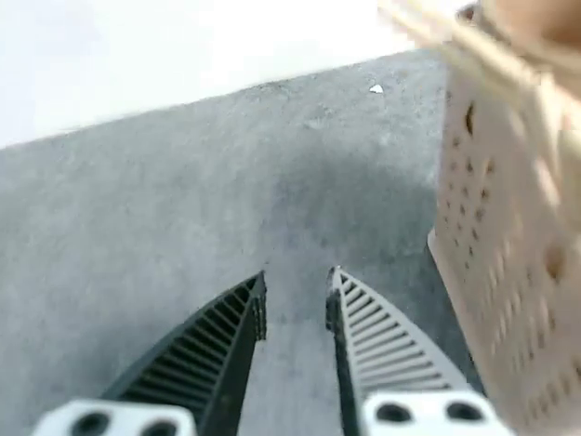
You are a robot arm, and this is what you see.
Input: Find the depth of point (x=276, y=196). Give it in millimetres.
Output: 337 millimetres
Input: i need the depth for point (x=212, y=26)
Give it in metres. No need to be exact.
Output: 0.38 metres
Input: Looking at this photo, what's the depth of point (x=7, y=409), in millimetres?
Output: 279 millimetres
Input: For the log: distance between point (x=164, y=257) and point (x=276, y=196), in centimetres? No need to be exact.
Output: 10 centimetres
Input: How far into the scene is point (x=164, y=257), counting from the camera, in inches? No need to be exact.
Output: 13 inches
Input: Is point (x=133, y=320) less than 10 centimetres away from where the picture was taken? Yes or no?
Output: no
